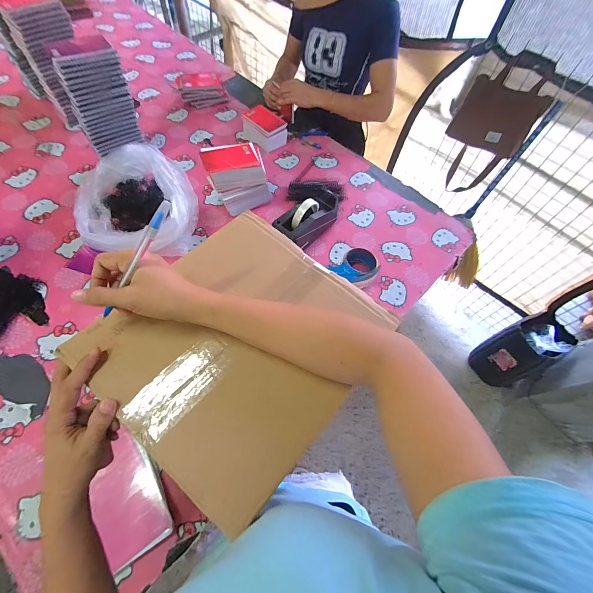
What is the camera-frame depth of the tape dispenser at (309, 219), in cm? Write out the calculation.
Opposite edges: (286, 236), (337, 195)
Physical size across the view ≈ 17.1 cm
Apparent size = sqrt((337 - 286)^2 + (236 - 195)^2) = 65 px
Focal length ≈ 290 px
Distance from the camera = focal length * physical size / apparent size = 290 * 17.1 / 65 = 76.3 cm
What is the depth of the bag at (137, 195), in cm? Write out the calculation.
Opposite edges: (75, 200), (198, 201)
Physical size across the view ≈ 31.6 cm
Apparent size = sqrt((198 - 75)^2 + (201 - 200)^2) = 123 px
Distance from the camera = focal length * physical size / apparent size = 290 * 31.6 / 123 = 74.5 cm
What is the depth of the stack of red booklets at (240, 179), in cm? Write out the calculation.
Opposite edges: (212, 146), (237, 215)
Physical size across the view ≈ 19.7 cm
Apparent size = sqrt((237 - 212)^2 + (215 - 146)^2) = 73 px
Distance from the camera = focal length * physical size / apparent size = 290 * 19.7 / 73 = 78.3 cm
